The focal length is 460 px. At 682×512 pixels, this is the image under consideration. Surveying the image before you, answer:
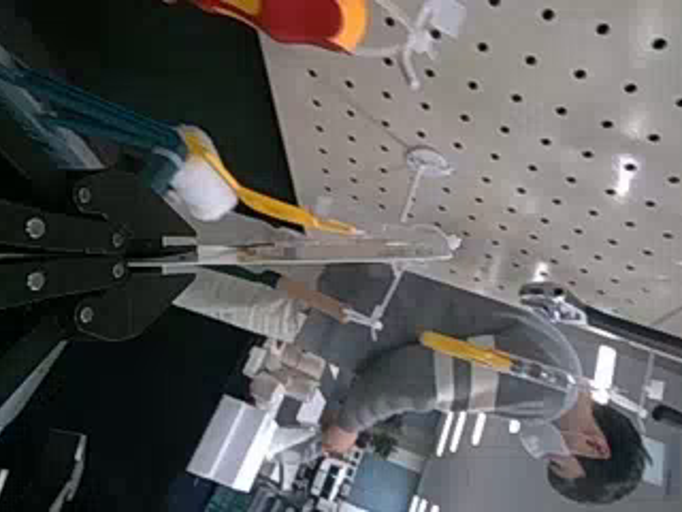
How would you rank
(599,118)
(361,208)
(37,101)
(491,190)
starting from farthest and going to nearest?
(361,208) → (491,190) → (37,101) → (599,118)

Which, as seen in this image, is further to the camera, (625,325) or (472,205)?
(472,205)

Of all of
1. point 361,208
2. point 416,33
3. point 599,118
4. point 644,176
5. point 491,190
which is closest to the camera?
point 416,33

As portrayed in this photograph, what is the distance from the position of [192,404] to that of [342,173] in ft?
3.28

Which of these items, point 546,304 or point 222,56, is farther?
point 222,56

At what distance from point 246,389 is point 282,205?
3.789 ft

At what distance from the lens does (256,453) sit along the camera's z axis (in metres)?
1.25

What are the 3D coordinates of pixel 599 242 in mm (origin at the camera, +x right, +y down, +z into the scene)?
(217, -12, 368)

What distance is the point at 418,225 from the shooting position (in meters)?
0.46

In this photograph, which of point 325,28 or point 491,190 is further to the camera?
point 491,190

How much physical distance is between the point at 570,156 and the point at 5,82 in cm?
36.7

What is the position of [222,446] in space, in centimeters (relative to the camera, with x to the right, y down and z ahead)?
(-30.2, 49.3, 121.6)

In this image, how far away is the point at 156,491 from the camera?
1.16 metres

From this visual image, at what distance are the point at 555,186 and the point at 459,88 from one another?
0.11 metres

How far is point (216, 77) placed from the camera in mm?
419

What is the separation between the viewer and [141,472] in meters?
1.17

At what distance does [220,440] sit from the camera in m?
1.22

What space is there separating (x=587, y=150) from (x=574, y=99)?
0.146ft

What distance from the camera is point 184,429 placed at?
1216mm

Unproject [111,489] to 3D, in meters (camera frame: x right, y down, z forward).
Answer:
(-0.543, 0.559, 1.144)

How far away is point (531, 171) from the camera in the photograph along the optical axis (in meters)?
0.33

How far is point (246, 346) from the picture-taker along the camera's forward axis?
130.6cm

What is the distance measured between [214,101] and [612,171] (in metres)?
0.35
